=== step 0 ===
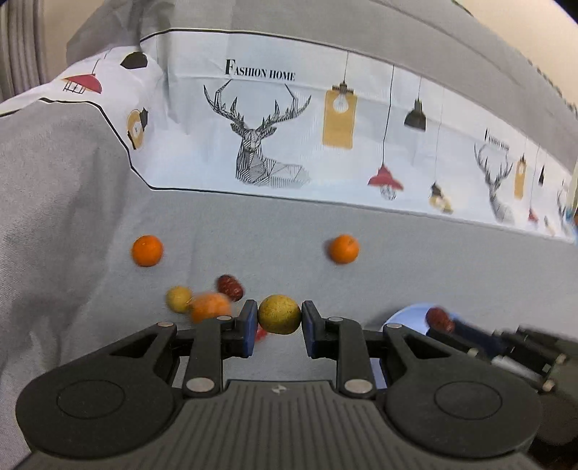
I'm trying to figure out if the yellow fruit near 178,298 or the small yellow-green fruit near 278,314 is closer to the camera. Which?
The small yellow-green fruit
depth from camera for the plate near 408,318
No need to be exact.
292mm
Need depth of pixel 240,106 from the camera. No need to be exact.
436mm
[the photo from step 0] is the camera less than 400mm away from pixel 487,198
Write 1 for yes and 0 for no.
0
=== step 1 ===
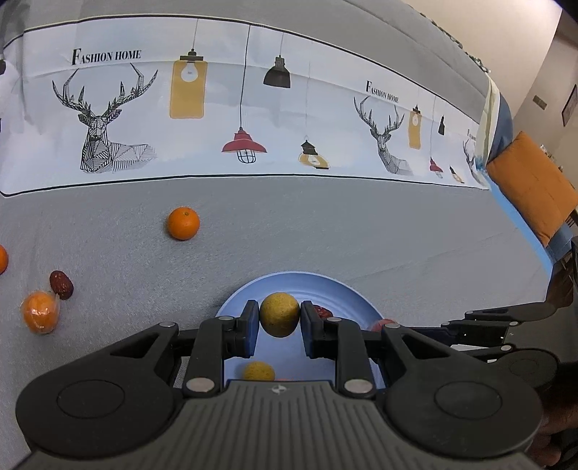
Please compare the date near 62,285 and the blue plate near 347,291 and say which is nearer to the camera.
The date
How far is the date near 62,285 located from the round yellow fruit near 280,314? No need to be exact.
219mm
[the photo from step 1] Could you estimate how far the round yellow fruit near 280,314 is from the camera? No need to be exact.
139mm
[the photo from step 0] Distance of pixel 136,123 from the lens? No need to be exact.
326mm
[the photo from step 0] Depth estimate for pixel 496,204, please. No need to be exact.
541mm
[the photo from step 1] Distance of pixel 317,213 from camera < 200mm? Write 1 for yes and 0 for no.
0
